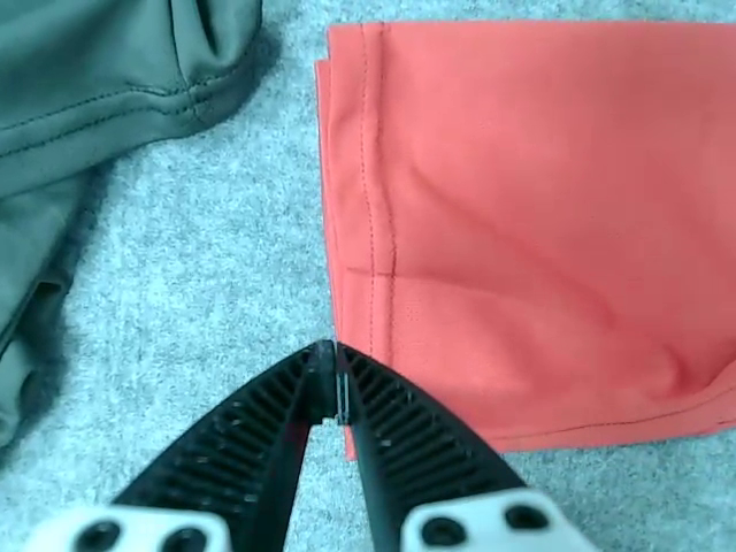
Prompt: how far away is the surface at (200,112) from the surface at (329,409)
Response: 10.7 cm.

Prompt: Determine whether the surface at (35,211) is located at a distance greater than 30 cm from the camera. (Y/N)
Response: N.

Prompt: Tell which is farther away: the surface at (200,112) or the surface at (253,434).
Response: The surface at (200,112).

